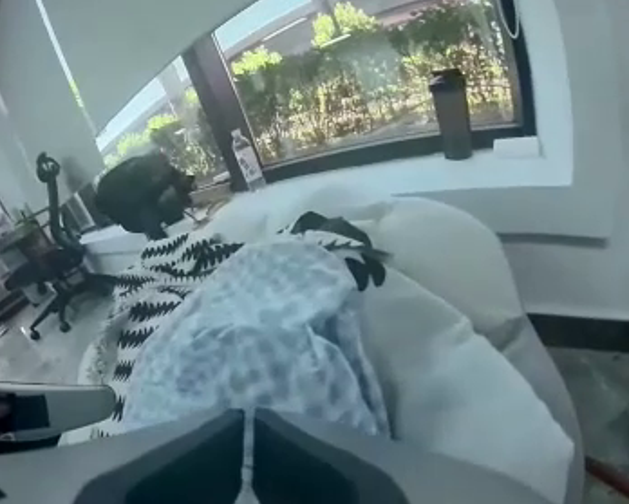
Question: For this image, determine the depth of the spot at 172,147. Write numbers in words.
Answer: One hundred twelve centimetres

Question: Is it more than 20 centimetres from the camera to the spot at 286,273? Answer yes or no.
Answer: Yes

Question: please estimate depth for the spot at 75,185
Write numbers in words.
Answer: One hundred forty-six centimetres

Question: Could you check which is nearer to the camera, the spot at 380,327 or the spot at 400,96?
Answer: The spot at 380,327

